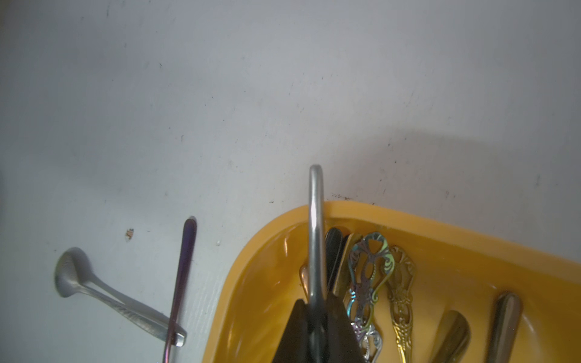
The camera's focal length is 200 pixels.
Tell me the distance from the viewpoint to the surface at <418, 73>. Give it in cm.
approximately 14.3 centimeters
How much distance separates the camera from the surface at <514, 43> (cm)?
approximately 13.1 centimeters
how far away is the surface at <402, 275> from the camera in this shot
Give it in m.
approximately 0.125 meters
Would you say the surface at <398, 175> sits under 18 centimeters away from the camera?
yes
